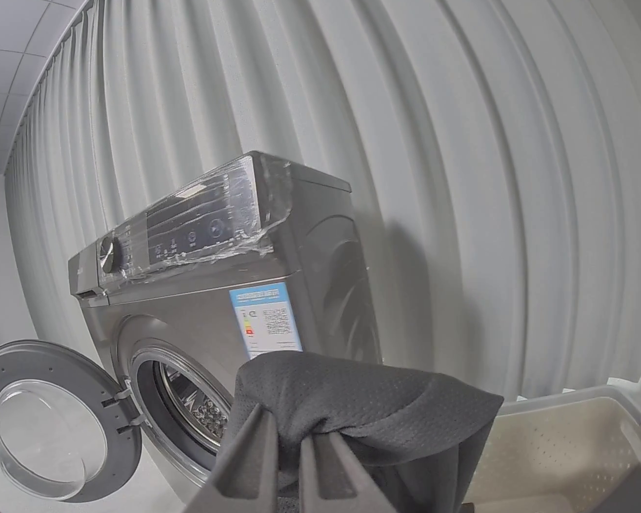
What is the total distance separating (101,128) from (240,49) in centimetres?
95.6

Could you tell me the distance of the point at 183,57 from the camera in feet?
2.601

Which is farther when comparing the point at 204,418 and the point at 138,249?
the point at 204,418

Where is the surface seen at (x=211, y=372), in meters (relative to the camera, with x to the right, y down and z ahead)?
(-0.150, 0.165, 0.315)

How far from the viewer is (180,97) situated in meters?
0.865

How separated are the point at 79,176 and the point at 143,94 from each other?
76.4 centimetres

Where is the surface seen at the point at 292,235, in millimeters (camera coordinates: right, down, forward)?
(-28, -21, 254)

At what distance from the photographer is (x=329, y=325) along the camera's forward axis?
308 mm

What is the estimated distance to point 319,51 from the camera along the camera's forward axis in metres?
0.689

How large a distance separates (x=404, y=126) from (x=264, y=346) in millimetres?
662

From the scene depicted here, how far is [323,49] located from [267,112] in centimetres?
28.6

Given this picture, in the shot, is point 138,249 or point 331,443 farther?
point 138,249

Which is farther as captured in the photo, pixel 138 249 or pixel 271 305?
pixel 138 249

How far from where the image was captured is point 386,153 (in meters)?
0.709

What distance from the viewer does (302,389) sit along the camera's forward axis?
0.078 m

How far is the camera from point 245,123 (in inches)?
31.57

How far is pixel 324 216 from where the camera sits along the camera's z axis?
37.0 cm
